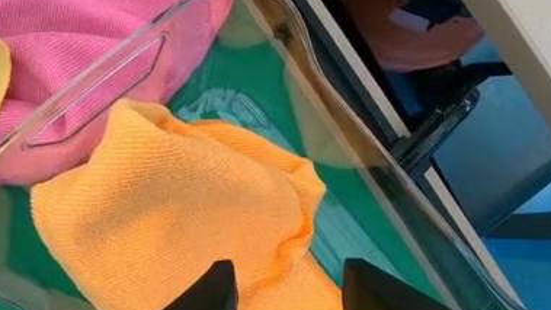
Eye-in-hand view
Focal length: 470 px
Am I supposed to move up or down in my camera frame to point at the pink towel at pixel (63, 18)? Up
Fingertips to the orange towel at pixel (189, 195): how far? About 11.4 centimetres
How far left or right of the fingertips is the pink towel at pixel (63, 18)? Left by 11.6 centimetres
